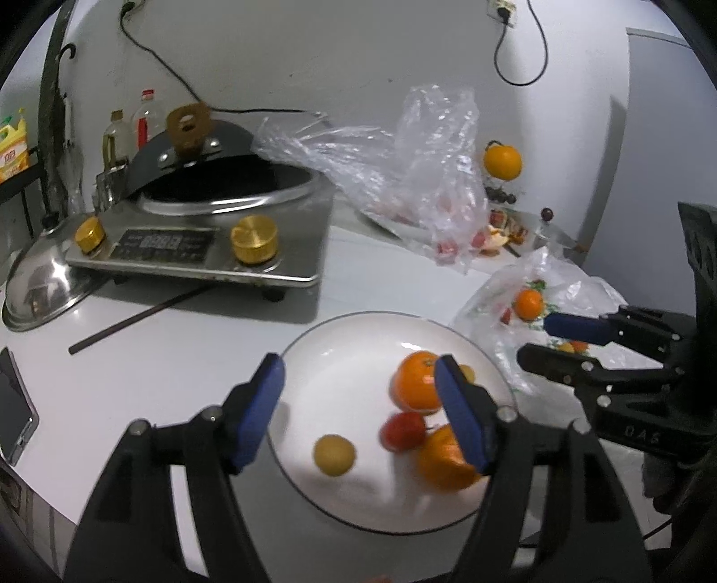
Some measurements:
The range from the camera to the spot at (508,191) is 0.57m.
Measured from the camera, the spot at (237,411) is 0.08m away.
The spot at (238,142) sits 0.35m from the camera.
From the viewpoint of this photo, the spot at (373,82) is 0.50m away.
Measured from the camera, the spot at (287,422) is 0.16m away.
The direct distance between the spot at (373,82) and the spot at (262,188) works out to 0.43m.
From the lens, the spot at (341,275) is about 0.34m away.
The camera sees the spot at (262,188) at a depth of 0.30m.
